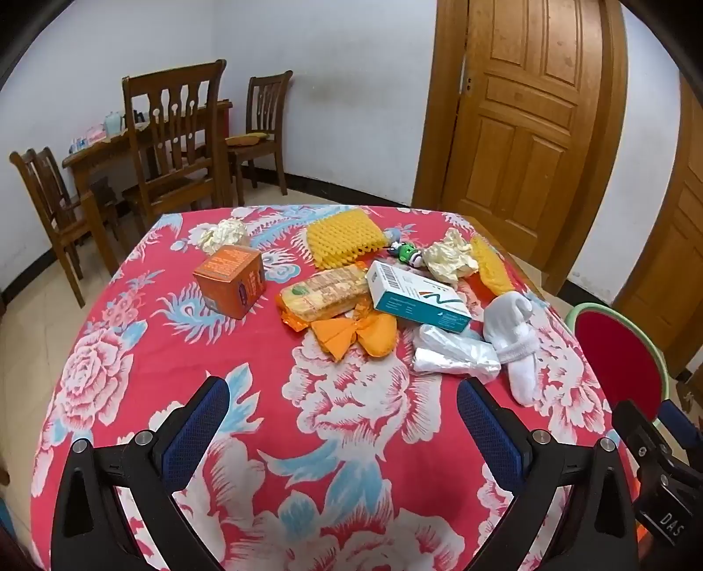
> Camera-to-surface at (209, 321) range? No need to be exact.
roughly 0.2 metres
> Need to know how much deeper the surface at (262, 185) is than the surface at (259, 139). No need to be exact.
roughly 0.5 metres
> Is the surface at (244, 444) more remote from the camera than the surface at (369, 181)? Return a boolean.
false
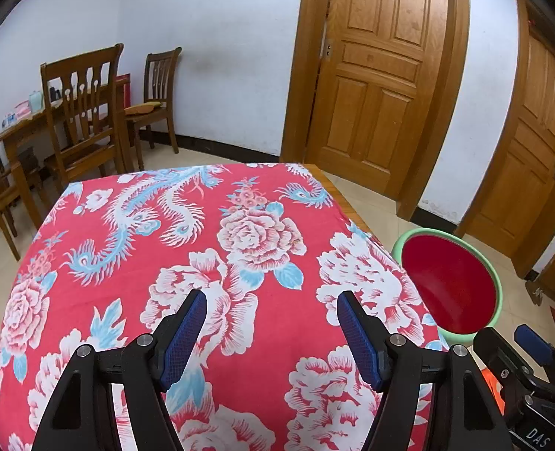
> Camera-to-surface at (219, 151) range? No need to be exact.
roughly 1.7 metres
> Need to know how much deeper the surface at (314, 172) is than the surface at (241, 423). No need to be exact.
roughly 0.3 metres
> Is the surface at (346, 307) more remote from the camera than the surface at (126, 380)? Return a boolean.
true
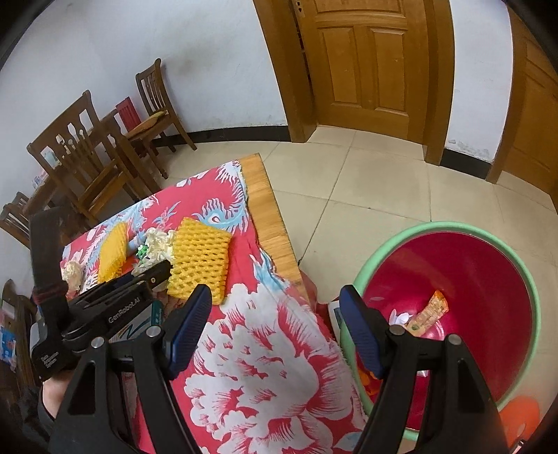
> Camera-to-surface at (344, 121) range? No need to be exact.
roughly 1.3 metres
> Need to know how much deeper the surface at (396, 181) is than the surface at (202, 353). No need to be exact.
roughly 0.8 metres
> Is the surface at (143, 138) more remote from the camera than the surface at (273, 322)? Return a boolean.
true
